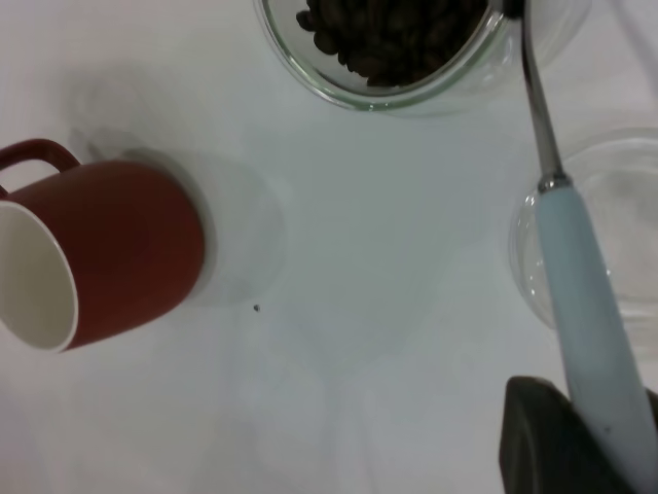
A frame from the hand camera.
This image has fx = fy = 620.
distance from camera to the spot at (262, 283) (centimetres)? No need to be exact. 35 centimetres
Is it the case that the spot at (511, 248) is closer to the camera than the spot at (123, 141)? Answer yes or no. yes
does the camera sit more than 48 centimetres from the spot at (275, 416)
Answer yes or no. no
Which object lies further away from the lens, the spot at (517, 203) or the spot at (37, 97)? the spot at (37, 97)
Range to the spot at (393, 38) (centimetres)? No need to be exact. 21 centimetres
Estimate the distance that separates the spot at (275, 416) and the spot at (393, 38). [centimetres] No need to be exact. 24 centimetres
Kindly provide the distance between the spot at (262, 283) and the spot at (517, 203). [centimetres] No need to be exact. 15 centimetres
